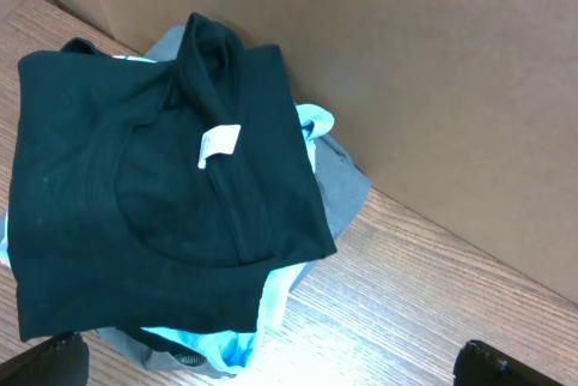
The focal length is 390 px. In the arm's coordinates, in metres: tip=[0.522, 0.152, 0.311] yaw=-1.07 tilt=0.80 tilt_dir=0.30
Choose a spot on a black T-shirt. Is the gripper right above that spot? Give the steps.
Black T-shirt: at (153, 216)
Going straight down, the gripper lands at: (217, 349)
Offset right in the picture: about -0.050 m
Offset up in the picture: about 0.086 m
Picture right, in the arm's axes = (cos(yaw), sin(yaw)) = (cos(-1.07), sin(-1.07)) = (0.480, -0.877)
Picture up, in the arm's axes = (-sin(yaw), cos(yaw)) = (0.877, 0.480)
Move = offset right * picture right + offset up * picture up = -0.050 * (0.480, -0.877) + 0.086 * (0.877, 0.480) = (0.051, 0.085) m
Target = tip + move = (0.522, 0.152) + (0.051, 0.085) = (0.573, 0.237) m
Distance to move = sqrt(0.051^2 + 0.085^2) = 0.099 m
Lined up (within 0.02 m)? 0.099 >= 0.02, so no
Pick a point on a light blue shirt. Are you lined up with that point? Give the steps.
Light blue shirt: at (275, 306)
Going straight down, the gripper lands at: (217, 349)
Offset right in the picture: about 0.044 m
Offset up in the picture: about 0.033 m
Picture right, in the arm's axes = (cos(yaw), sin(yaw)) = (cos(-1.07), sin(-1.07)) = (0.480, -0.877)
Picture up, in the arm's axes = (-sin(yaw), cos(yaw)) = (0.877, 0.480)
Move = offset right * picture right + offset up * picture up = 0.044 * (0.480, -0.877) + 0.033 * (0.877, 0.480) = (0.050, -0.023) m
Target = tip + move = (0.522, 0.152) + (0.050, -0.023) = (0.572, 0.129) m
Distance to move = sqrt(0.050^2 + (-0.023)^2) = 0.055 m
Lined up (within 0.02 m)? 0.055 >= 0.02, so no
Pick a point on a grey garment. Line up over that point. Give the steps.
Grey garment: at (342, 192)
Going straight down, the gripper lands at: (217, 349)
Offset right in the picture: about 0.129 m
Offset up in the picture: about 0.159 m
Picture right, in the arm's axes = (cos(yaw), sin(yaw)) = (cos(-1.07), sin(-1.07)) = (0.480, -0.877)
Picture up, in the arm's axes = (-sin(yaw), cos(yaw)) = (0.877, 0.480)
Move = offset right * picture right + offset up * picture up = 0.129 * (0.480, -0.877) + 0.159 * (0.877, 0.480) = (0.201, -0.037) m
Target = tip + move = (0.522, 0.152) + (0.201, -0.037) = (0.723, 0.115) m
Distance to move = sqrt(0.201^2 + (-0.037)^2) = 0.204 m
Already lined up (within 0.02 m)? 0.204 >= 0.02, so no
